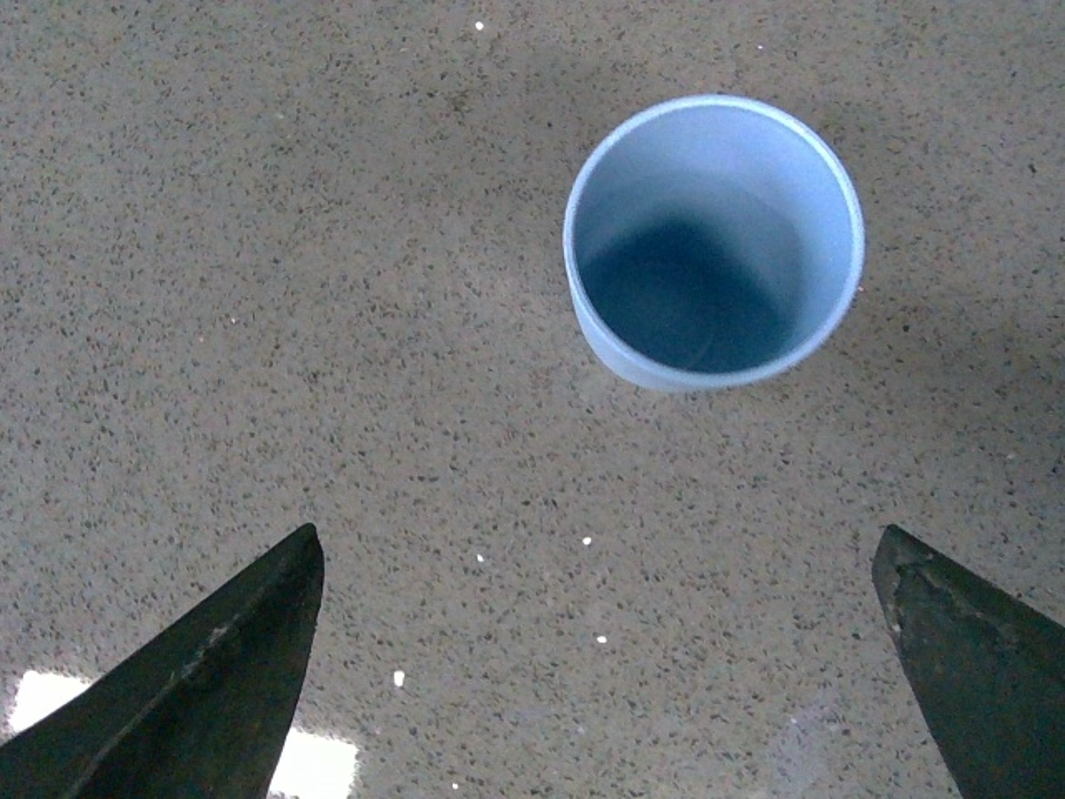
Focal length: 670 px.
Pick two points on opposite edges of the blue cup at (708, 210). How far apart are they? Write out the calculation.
True size ≈ 7.9 cm
Endpoints: (690, 97), (737, 382)
Apparent size = √((737 - 690)² + (382 - 97)²) = 289 px
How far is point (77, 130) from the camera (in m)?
0.300
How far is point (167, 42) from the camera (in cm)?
30.6
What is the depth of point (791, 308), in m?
0.210
